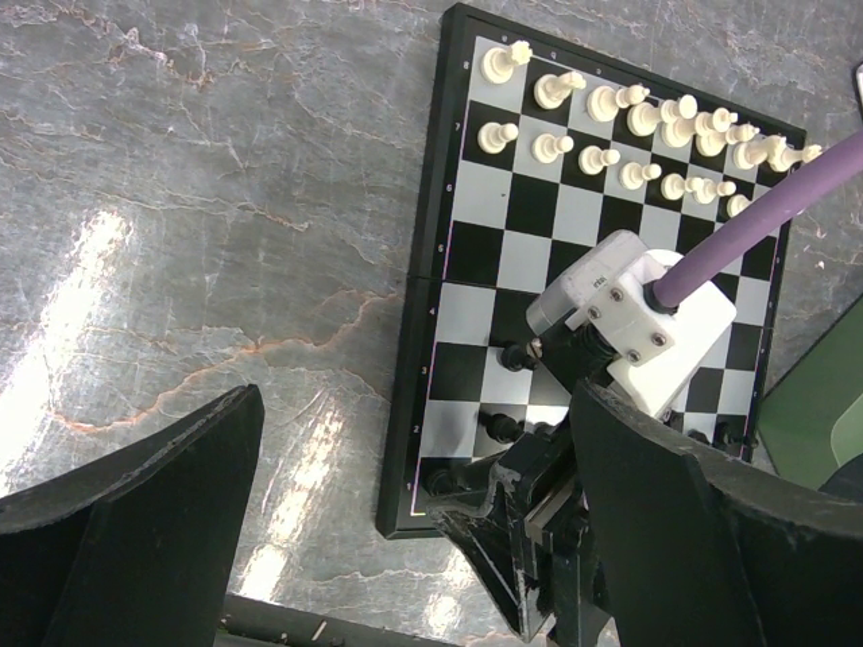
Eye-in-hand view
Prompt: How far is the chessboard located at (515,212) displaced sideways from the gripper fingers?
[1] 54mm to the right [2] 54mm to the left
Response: 1

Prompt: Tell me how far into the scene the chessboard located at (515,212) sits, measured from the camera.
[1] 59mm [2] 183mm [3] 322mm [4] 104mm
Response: 3

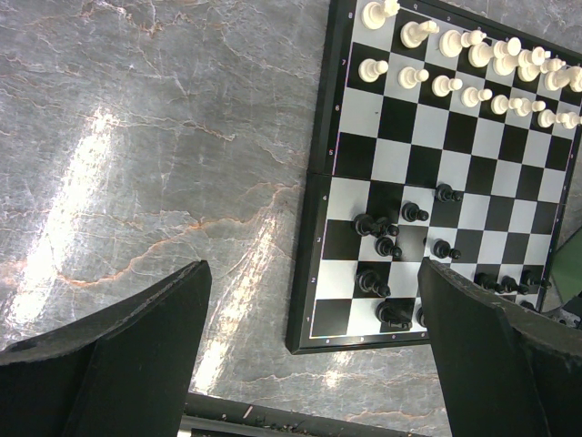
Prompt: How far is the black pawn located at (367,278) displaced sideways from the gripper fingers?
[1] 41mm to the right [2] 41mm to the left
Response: 1

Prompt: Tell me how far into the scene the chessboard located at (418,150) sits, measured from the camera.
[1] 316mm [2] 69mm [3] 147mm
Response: 1

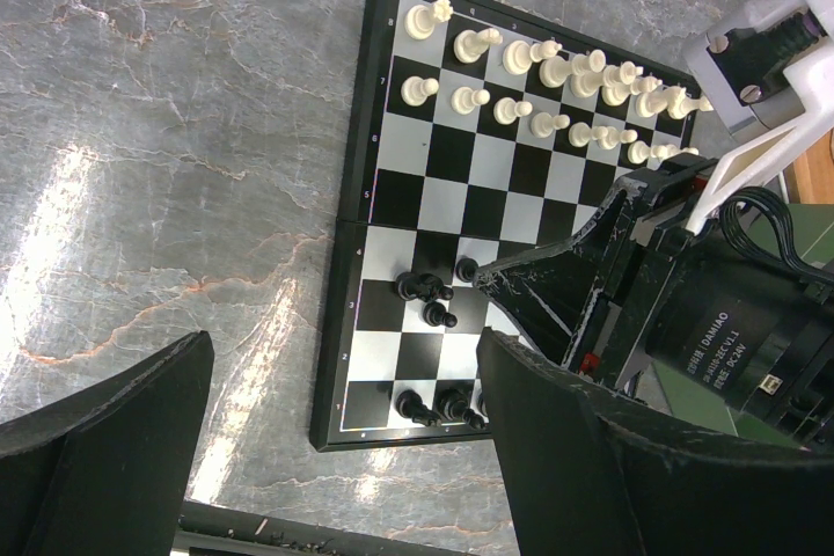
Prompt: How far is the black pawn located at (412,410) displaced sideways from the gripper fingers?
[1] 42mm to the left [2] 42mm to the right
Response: 2

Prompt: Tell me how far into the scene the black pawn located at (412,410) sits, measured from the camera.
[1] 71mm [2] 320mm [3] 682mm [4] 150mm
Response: 2

